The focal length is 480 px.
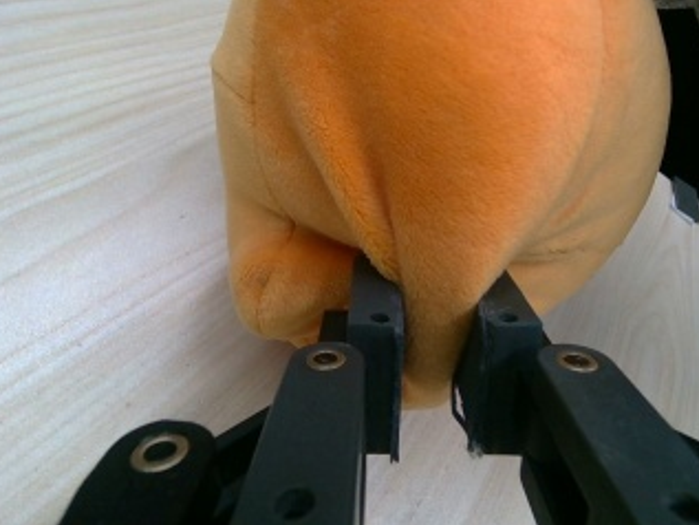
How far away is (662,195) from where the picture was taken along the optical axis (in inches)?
13.12

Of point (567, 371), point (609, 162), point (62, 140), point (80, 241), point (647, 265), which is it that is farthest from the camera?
point (647, 265)

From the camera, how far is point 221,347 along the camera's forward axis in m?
0.150

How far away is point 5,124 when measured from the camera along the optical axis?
172mm

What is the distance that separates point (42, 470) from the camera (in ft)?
0.384

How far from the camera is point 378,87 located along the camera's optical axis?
0.074m

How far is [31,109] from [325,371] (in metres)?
0.171

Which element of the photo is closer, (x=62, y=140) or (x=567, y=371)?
(x=567, y=371)

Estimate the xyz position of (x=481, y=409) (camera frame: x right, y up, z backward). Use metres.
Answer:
(0.023, -0.025, -0.080)

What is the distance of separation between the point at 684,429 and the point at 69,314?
0.788 feet

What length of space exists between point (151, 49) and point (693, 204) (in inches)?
14.61

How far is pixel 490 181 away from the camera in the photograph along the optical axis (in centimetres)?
7.4

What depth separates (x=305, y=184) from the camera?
0.290ft

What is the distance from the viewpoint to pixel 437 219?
7.9 cm

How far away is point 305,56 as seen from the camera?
77mm

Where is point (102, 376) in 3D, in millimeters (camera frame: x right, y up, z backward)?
(-67, -31, -134)

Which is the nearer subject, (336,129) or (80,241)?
(336,129)

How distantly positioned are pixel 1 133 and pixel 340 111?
148 mm

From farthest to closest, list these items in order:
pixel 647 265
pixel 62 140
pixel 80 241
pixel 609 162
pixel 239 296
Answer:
1. pixel 647 265
2. pixel 62 140
3. pixel 80 241
4. pixel 239 296
5. pixel 609 162

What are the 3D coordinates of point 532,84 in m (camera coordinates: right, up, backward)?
(0.027, 0.027, -0.070)

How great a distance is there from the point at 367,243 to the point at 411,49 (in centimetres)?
3.2

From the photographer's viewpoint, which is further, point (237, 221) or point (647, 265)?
point (647, 265)

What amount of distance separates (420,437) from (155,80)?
182 millimetres
